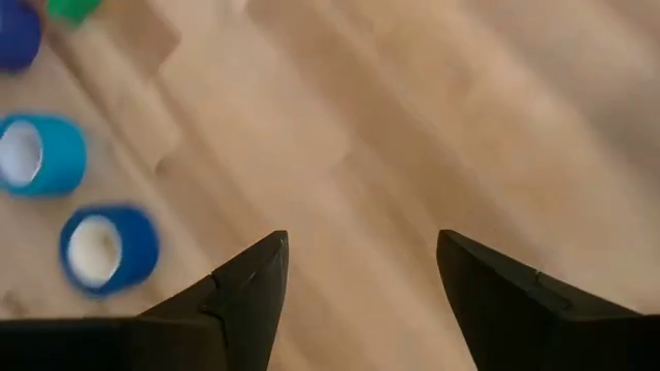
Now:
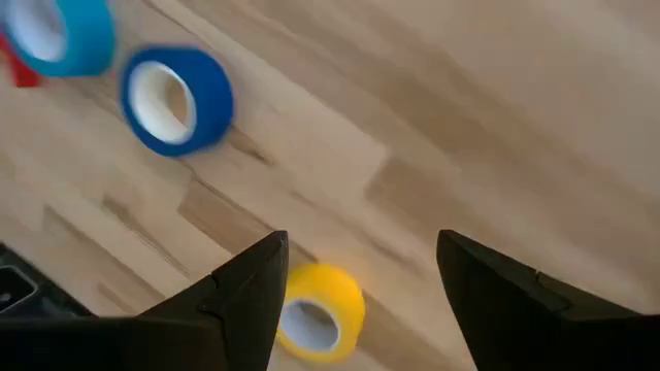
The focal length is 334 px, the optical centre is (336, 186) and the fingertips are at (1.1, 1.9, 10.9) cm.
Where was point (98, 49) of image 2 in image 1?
[68, 175]
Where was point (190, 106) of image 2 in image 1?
[118, 255]
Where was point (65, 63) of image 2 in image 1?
[34, 185]
